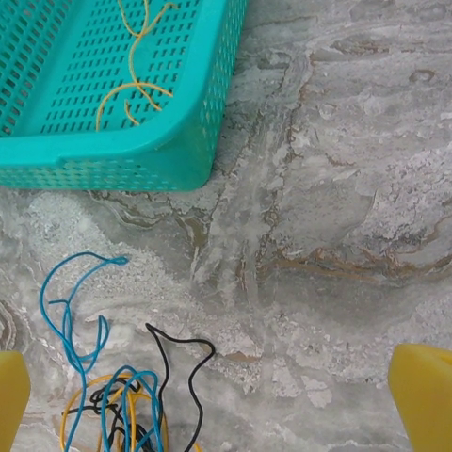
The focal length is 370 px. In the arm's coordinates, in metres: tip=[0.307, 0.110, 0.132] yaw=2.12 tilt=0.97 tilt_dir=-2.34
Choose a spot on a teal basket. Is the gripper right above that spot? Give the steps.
Teal basket: pixel (8, 79)
Where the gripper would land: (284, 391)
Offset right in the picture ≈ -0.213 m
Offset up in the picture ≈ 0.264 m
Picture right, in the arm's axes = (cos(yaw), sin(yaw)) = (cos(2.12), sin(2.12)) = (-0.522, 0.853)
Picture up, in the arm's axes = (-sin(yaw), cos(yaw)) = (-0.853, -0.522)
Move = offset right × picture right + offset up × picture up = -0.213 × (-0.522, 0.853) + 0.264 × (-0.853, -0.522) = (-0.114, -0.319) m
New position = tip + move = (0.307, 0.110) + (-0.114, -0.319) = (0.193, -0.209) m
Length of the move = √((-0.114)² + (-0.319)²) = 0.339 m
Lined up (within 0.02 m)? 0.339 ≥ 0.02, so no
